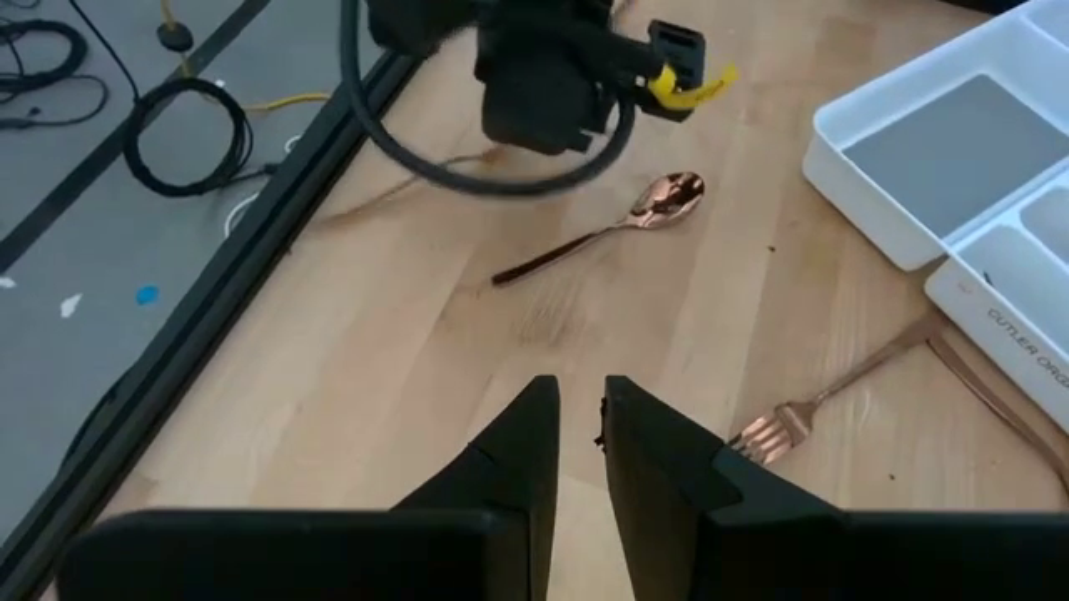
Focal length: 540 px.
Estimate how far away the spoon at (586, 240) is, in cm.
37.6
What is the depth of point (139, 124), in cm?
119.9
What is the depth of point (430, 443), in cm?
30.5
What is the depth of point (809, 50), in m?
0.47
